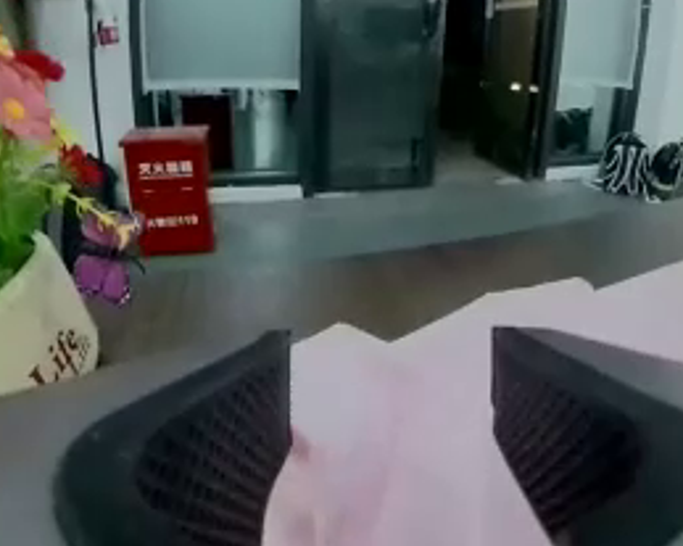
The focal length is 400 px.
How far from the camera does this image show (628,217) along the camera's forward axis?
384 mm

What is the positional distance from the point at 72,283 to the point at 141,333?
0.236 feet

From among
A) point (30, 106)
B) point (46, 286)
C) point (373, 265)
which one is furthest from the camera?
point (373, 265)

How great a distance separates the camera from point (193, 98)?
205.1 cm

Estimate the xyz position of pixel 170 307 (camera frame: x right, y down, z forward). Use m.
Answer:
(-0.116, 0.027, 0.276)

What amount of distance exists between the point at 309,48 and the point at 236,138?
68.9 cm

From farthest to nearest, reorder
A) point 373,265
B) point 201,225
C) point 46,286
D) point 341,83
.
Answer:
point 341,83 > point 201,225 > point 373,265 > point 46,286

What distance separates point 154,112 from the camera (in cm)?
205.6

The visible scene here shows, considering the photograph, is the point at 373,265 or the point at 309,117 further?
the point at 309,117

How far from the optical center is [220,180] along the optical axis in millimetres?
2274

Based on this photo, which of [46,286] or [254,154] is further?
[254,154]

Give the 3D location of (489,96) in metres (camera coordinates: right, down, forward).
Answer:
(1.152, -1.327, 2.740)

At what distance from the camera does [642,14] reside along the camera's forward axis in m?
2.052

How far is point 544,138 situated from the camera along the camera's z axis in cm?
242.2

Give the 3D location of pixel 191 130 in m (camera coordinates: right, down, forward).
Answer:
(-0.670, -0.583, 1.628)

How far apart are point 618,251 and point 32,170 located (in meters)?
0.418

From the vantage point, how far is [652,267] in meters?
0.299

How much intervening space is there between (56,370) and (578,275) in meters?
0.343

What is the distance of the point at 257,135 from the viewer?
222.1 centimetres

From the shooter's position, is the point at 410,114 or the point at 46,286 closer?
the point at 46,286

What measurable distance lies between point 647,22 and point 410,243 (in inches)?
100.56

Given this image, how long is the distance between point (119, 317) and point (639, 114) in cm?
347.2

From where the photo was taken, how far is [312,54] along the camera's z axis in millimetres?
1885
